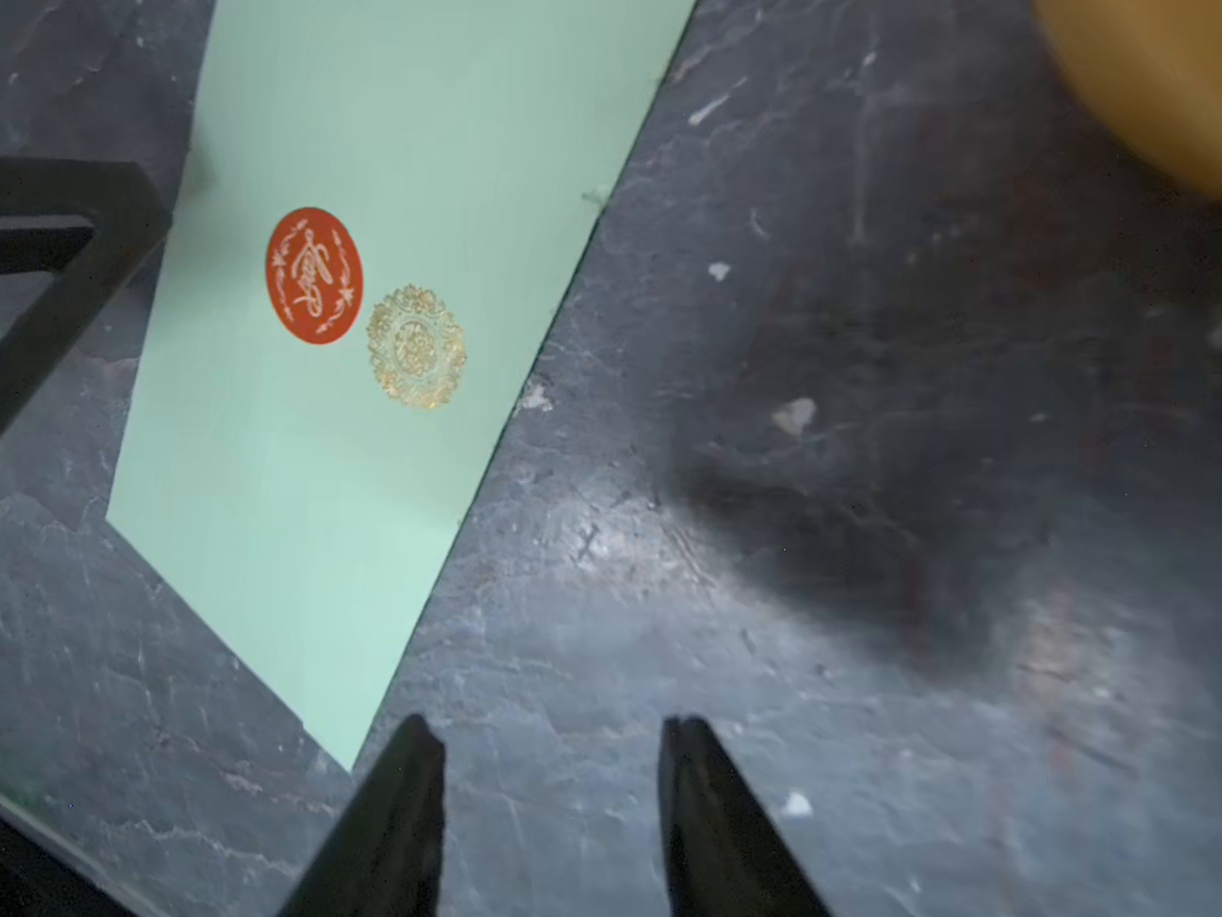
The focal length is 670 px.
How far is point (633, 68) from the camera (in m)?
0.120
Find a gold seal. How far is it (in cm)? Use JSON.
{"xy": [419, 353], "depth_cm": 15.1}
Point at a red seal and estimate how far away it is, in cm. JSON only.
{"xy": [312, 266], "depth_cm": 16.0}
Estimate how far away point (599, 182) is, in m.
0.126
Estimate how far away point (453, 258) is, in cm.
14.3
